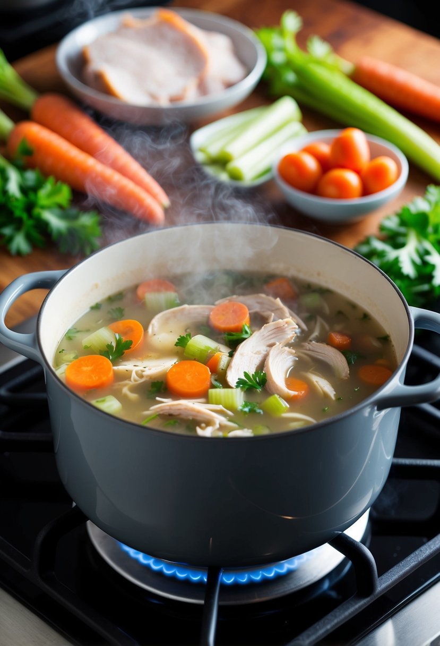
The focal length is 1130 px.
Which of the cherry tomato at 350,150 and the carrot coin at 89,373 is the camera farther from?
the cherry tomato
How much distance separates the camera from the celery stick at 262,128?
106.5 centimetres
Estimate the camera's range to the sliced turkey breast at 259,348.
77.2 centimetres
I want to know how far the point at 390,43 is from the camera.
120.5 centimetres
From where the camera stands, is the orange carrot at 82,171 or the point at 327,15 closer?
the orange carrot at 82,171
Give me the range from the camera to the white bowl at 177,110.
105.1 centimetres
